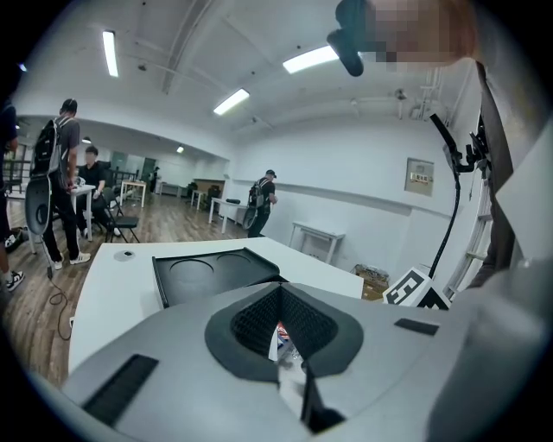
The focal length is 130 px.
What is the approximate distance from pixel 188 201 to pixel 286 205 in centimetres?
466.3

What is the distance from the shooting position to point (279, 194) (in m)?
3.08

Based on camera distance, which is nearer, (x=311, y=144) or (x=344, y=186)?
(x=344, y=186)

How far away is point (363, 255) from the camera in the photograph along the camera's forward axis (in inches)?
77.32

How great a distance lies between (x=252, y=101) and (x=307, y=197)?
8.617 feet

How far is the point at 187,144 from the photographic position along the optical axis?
117.75 inches

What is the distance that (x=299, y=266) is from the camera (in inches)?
20.76

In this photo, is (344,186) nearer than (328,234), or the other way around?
(328,234)

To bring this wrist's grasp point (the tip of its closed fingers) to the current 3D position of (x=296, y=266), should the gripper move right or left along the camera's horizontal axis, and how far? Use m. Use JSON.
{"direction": "right", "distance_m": 0.068}

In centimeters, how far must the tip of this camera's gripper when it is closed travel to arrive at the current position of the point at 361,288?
47.8

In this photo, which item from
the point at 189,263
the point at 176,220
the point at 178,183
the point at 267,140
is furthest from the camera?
the point at 178,183

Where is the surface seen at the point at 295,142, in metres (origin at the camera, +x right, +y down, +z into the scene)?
(0.401, -1.748, 2.744)

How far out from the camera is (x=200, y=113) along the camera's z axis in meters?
2.91

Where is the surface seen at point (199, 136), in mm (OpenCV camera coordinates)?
(-2350, -2444, 3165)

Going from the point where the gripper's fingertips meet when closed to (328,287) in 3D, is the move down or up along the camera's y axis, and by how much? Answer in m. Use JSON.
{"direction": "down", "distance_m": 0.177}

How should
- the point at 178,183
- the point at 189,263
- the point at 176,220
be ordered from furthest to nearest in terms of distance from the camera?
the point at 178,183 → the point at 176,220 → the point at 189,263

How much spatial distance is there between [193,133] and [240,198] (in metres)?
2.43

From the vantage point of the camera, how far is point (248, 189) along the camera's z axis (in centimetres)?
370.8

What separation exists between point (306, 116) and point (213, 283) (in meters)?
3.39

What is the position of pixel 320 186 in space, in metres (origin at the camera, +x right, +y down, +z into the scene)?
(0.814, -0.631, 2.399)

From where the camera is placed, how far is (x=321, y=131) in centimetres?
235.9

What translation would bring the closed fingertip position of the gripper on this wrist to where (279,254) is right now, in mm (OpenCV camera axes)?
(-3, 118, 509)

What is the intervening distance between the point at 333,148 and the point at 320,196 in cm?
97.7

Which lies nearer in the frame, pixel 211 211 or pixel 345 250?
pixel 345 250

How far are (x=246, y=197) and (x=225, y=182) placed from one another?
53.55 inches

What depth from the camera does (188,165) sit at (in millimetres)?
4845

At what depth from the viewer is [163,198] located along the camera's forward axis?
481.8 cm
